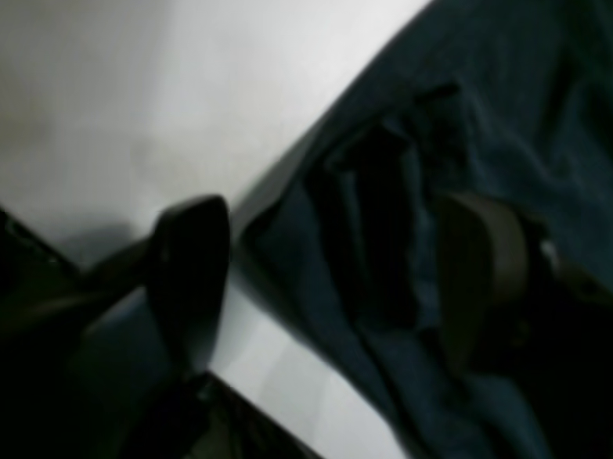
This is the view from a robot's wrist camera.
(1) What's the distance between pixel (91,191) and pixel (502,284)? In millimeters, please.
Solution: about 118 mm
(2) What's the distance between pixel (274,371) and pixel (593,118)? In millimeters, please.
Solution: about 198 mm
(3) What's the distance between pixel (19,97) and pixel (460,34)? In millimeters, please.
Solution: about 154 mm
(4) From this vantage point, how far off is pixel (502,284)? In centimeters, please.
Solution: about 7.7 cm
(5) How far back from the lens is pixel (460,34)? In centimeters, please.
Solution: about 17.0 cm
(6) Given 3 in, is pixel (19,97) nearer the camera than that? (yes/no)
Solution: no
